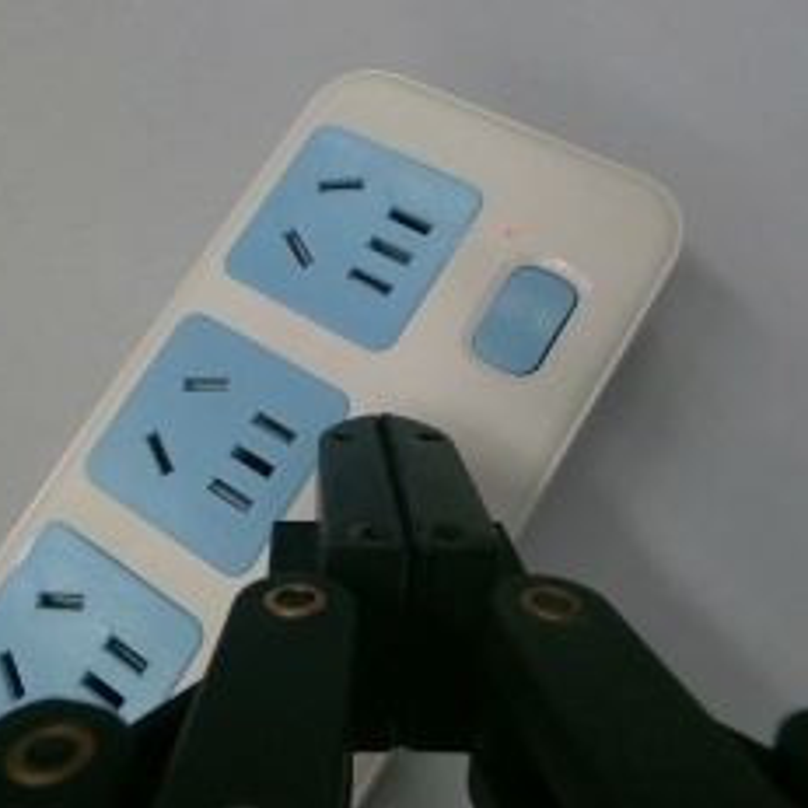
[INFO] the blue switch width: 0.011 metres
[INFO] the blue switch z distance from camera: 0.120 metres
[INFO] object length the blue switch: 0.017 metres
[INFO] dist the power strip @ (431, 271) to the blue switch @ (533, 302): 0.017 metres
